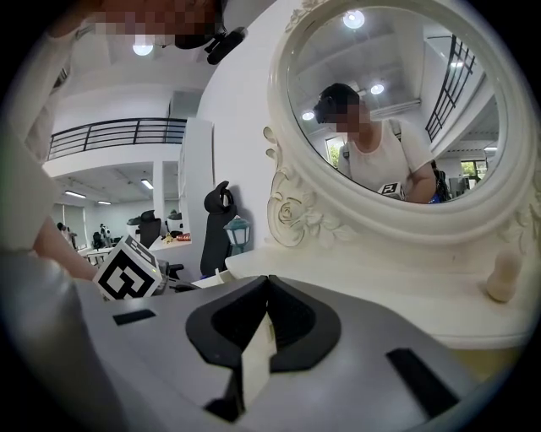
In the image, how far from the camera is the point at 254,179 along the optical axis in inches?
21.26

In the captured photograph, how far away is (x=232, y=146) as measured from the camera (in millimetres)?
697

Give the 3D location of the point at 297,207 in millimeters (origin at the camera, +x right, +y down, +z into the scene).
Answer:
(51, -11, 249)

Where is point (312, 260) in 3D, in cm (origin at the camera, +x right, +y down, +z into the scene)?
(8.3, 9.5, 24.3)

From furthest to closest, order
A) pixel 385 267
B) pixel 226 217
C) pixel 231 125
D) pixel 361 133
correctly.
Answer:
pixel 231 125 → pixel 226 217 → pixel 361 133 → pixel 385 267

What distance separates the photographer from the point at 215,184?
3.339 feet

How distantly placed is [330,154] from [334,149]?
13 millimetres

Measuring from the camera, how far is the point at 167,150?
7.380 ft

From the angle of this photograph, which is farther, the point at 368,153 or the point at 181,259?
the point at 181,259

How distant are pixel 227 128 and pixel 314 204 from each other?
854mm

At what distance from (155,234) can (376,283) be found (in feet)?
7.104

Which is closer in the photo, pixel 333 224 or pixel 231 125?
pixel 333 224

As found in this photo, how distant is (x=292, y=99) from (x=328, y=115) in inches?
4.57

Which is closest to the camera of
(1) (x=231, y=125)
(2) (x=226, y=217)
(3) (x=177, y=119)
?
(2) (x=226, y=217)

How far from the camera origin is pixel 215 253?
2.074 feet

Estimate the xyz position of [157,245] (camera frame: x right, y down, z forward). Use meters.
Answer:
(-0.984, 0.272, 0.872)

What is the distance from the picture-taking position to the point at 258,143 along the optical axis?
1.605ft

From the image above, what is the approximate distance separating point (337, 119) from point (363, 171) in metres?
0.117

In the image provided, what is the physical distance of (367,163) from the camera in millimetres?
169

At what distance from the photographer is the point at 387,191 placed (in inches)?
5.78

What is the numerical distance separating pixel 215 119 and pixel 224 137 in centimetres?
47.4

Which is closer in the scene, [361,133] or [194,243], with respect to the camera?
[361,133]

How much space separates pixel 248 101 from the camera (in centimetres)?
53.0
